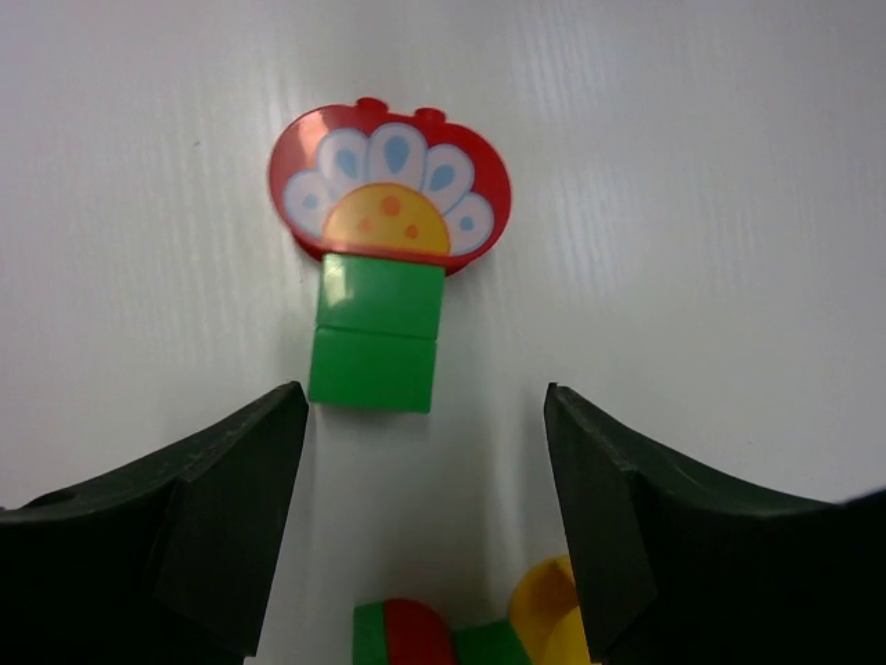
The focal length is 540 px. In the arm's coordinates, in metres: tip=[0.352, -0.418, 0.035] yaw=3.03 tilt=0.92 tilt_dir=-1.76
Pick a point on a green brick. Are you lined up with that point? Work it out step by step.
Green brick: pixel (367, 294)
Spot straight below the gripper: (423, 400)
Offset right in the image ≈ -0.015 m
Offset up in the image ≈ 0.027 m
Image right, in the arm's axes = (cos(yaw), sin(yaw)) = (cos(3.03), sin(3.03)) = (-0.994, 0.111)
Image up, in the arm's axes = (-sin(yaw), cos(yaw)) = (-0.111, -0.994)
Move = offset right × image right + offset up × image up = -0.015 × (-0.994, 0.111) + 0.027 × (-0.111, -0.994) = (0.012, -0.029) m
Goal = tip + move = (0.352, -0.418) + (0.012, -0.029) = (0.364, -0.447) m
Distance to move = √(0.012² + (-0.029)²) = 0.031 m
Lined up (within 0.02 m)? 0.031 ≥ 0.02, so no
